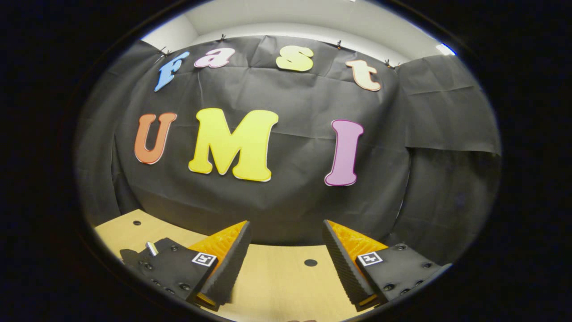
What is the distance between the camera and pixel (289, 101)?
approximately 21.8 in
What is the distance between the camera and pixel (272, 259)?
approximately 18.1 in
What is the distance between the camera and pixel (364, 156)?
approximately 22.1 in
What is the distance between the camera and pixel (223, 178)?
approximately 20.1 in
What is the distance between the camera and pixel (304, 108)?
approximately 21.9 in
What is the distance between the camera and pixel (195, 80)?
approximately 19.6 in
